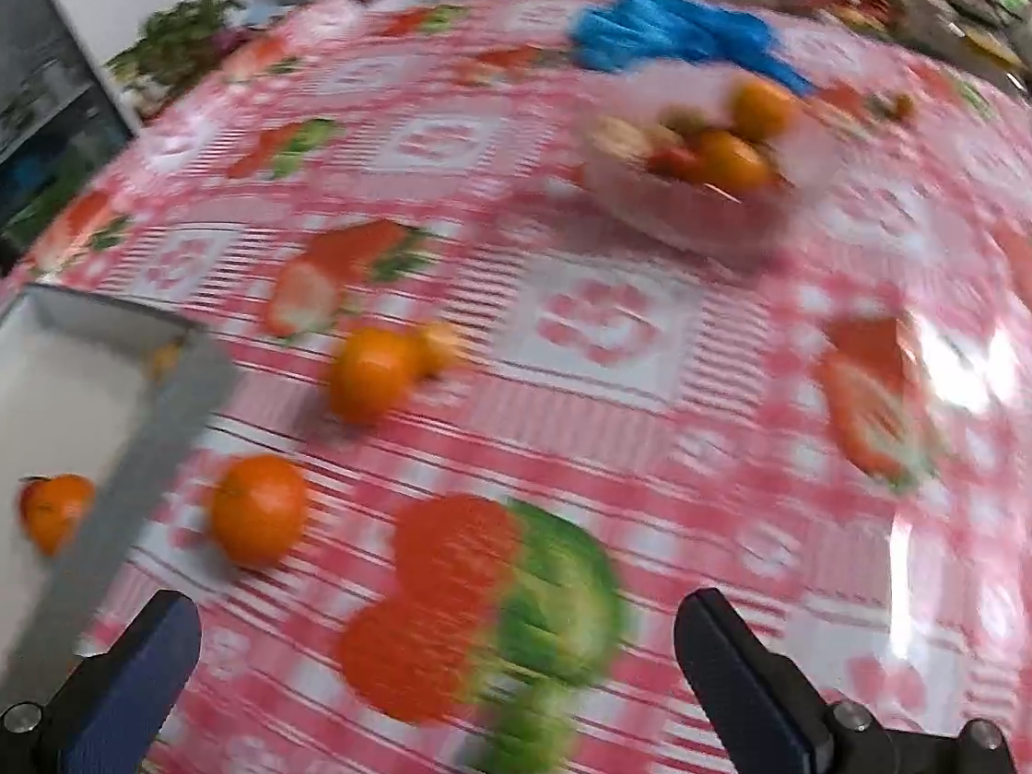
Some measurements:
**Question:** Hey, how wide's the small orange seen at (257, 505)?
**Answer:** I'd estimate 1.2 inches.

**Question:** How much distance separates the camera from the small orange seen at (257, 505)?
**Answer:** Estimated at 6.6 inches.

